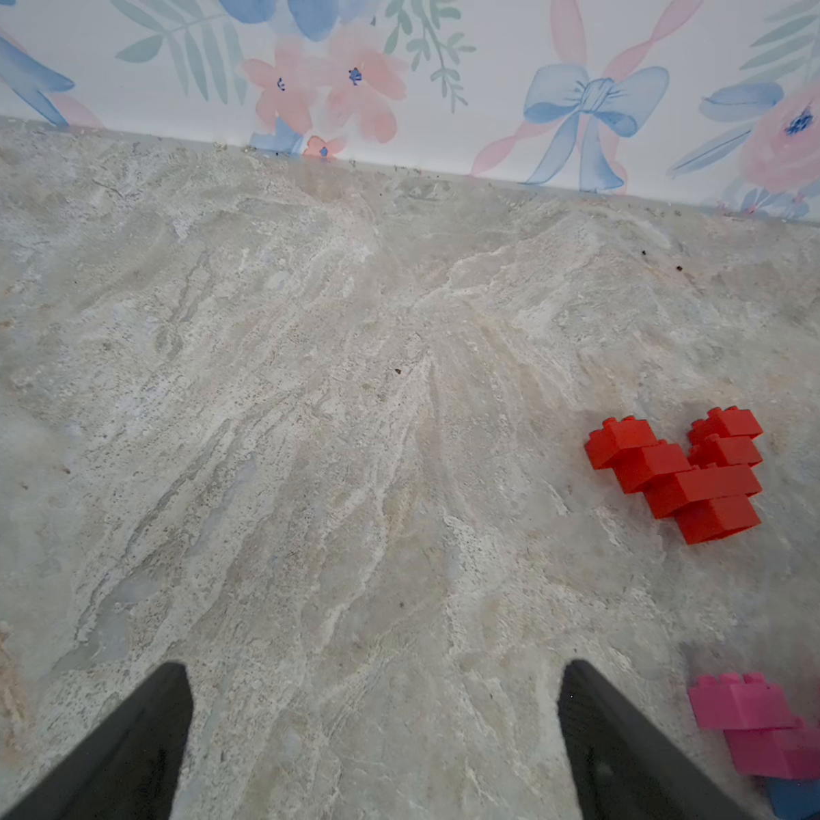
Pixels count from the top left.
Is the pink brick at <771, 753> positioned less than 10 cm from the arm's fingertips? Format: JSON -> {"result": false}
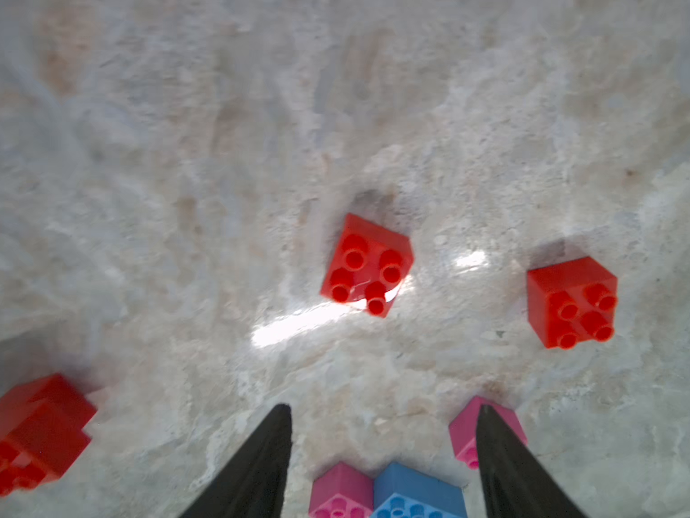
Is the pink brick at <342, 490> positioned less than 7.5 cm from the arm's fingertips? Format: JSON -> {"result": false}
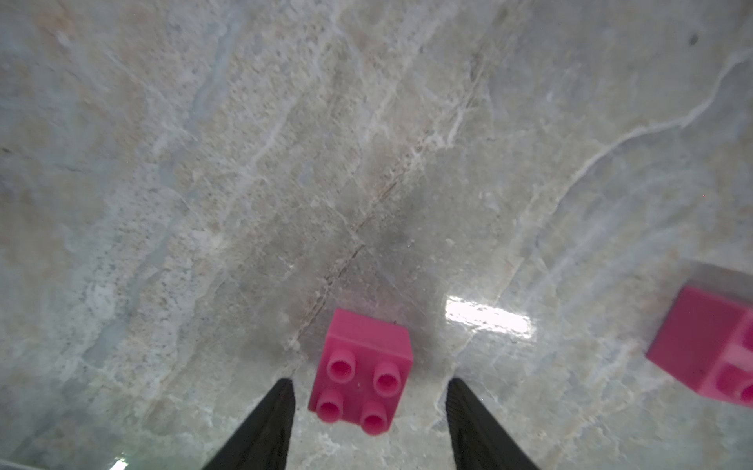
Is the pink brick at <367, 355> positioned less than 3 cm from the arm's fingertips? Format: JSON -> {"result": true}
